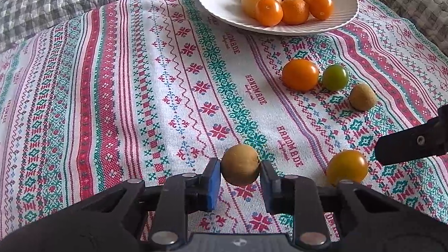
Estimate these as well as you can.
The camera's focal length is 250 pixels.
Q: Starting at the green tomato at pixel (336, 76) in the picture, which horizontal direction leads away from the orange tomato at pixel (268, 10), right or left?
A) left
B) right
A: B) right
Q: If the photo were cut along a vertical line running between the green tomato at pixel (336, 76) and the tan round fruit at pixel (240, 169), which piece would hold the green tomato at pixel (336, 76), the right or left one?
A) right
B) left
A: A) right
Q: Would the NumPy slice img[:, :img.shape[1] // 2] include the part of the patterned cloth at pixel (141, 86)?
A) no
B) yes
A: B) yes
